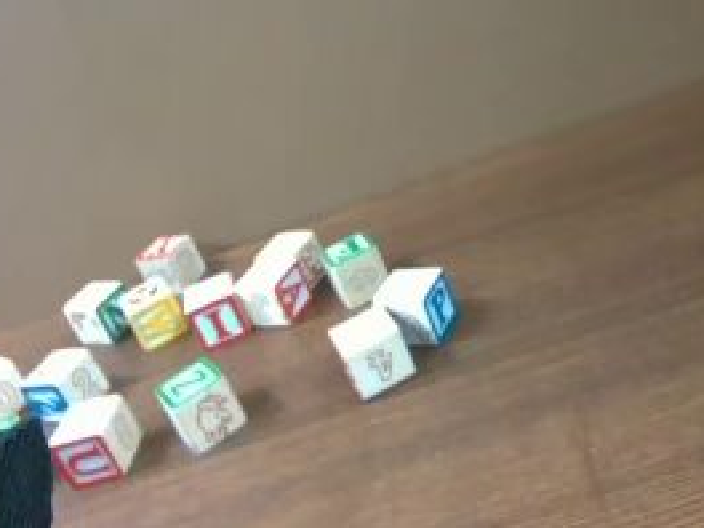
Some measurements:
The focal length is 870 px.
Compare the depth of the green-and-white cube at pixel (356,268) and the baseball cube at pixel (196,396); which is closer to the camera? the baseball cube
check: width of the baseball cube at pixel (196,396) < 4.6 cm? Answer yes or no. yes
